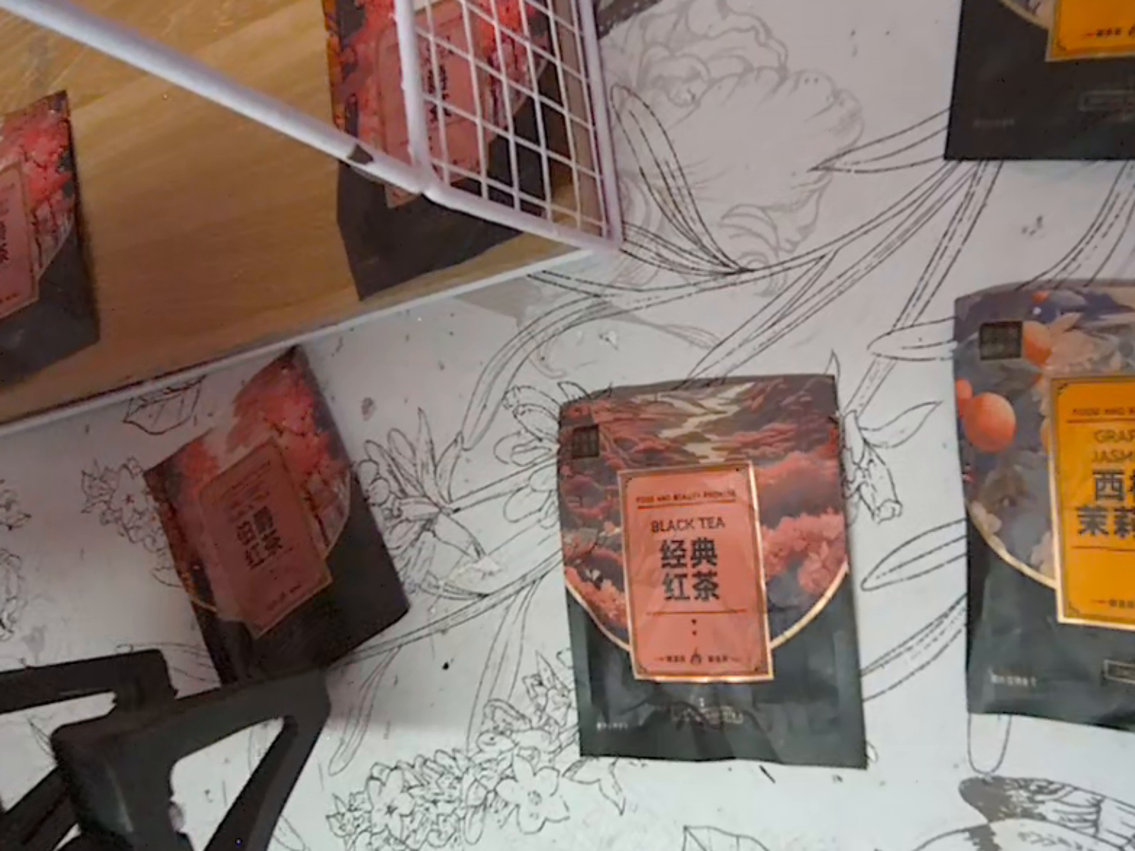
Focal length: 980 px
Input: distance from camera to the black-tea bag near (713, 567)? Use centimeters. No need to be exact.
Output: 25 centimeters
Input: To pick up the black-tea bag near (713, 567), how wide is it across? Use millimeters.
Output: 77 millimeters
